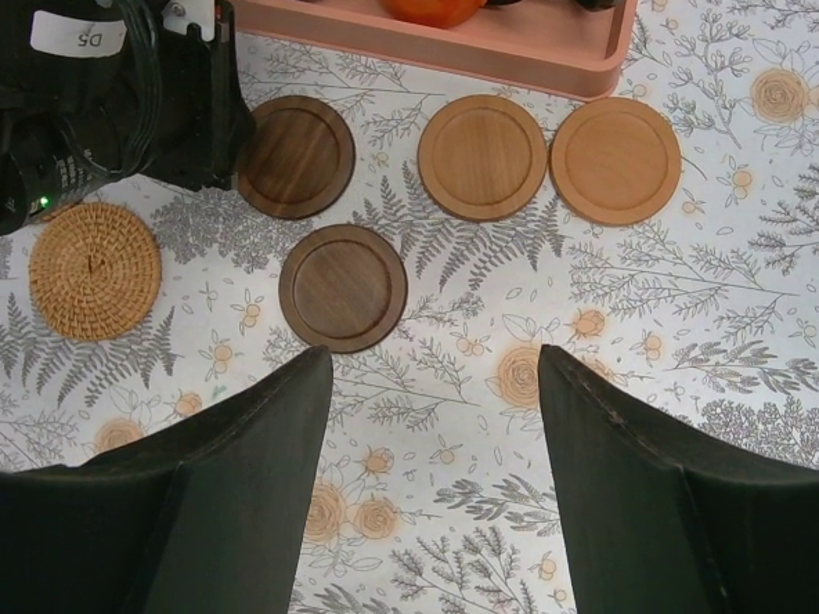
1. is the dark brown coaster near (345, 281) left of my fingertips? Format: JSON
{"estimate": true}
2. Would a person carrying the small woven coaster near (96, 262) over to the tan coaster near (483, 144) have to move it toward the right or the left side of the photo? Format: JSON
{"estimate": "right"}
3. Does the straight-line distance between the gripper's fingertips and the pink tray near (538, 43) exceed 60 cm? Format: JSON
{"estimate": false}
